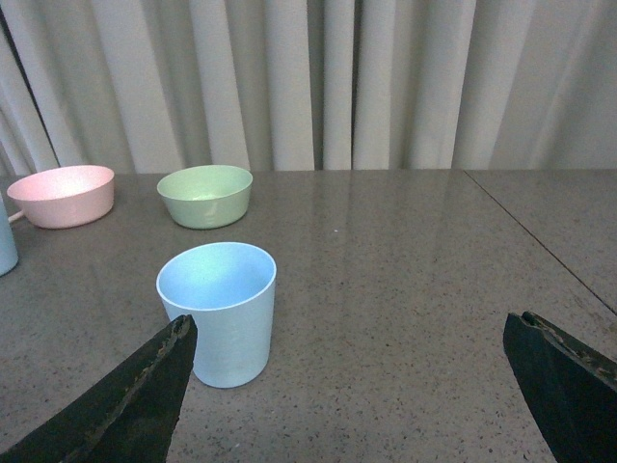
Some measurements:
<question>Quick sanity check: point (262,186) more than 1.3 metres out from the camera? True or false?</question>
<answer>false</answer>
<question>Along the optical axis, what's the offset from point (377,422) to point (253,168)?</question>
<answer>0.429 metres</answer>
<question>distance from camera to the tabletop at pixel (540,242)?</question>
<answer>0.440 metres</answer>
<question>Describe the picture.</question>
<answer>Two dark gripper fingers reach over a brownish-grey speckled surface holding a light blue cup, a green bowl, a pink bowl and a partly visible blue object, with a pale curtain behind.</answer>
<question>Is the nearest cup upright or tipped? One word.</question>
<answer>Upright</answer>
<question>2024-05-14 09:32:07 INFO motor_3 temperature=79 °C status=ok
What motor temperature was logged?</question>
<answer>The logged motor temperature was 79 °C.</answer>
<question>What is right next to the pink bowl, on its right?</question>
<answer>A green bowl</answer>
